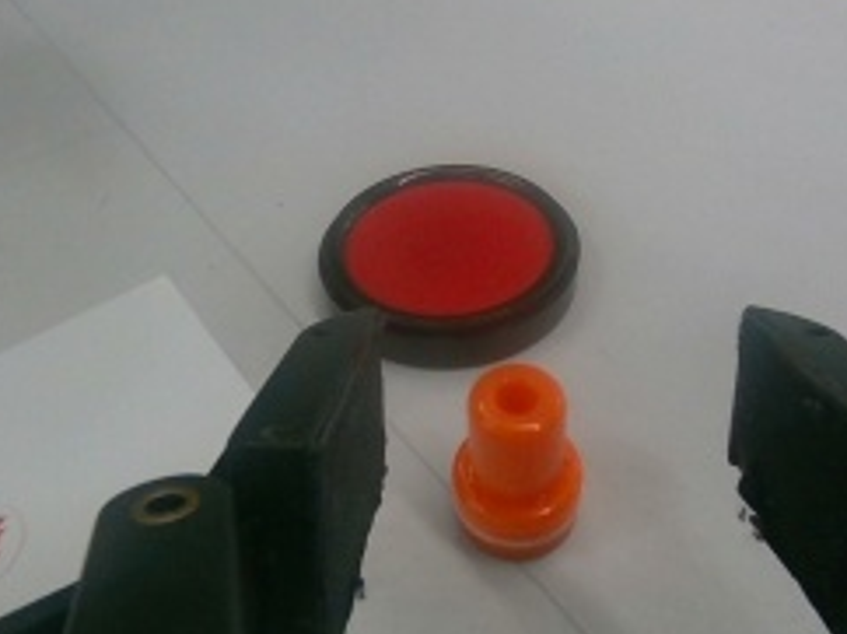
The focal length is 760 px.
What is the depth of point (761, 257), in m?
0.215
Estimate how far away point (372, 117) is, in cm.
27.2
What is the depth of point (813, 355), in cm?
8.6
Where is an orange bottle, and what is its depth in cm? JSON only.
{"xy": [516, 467], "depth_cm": 13.9}
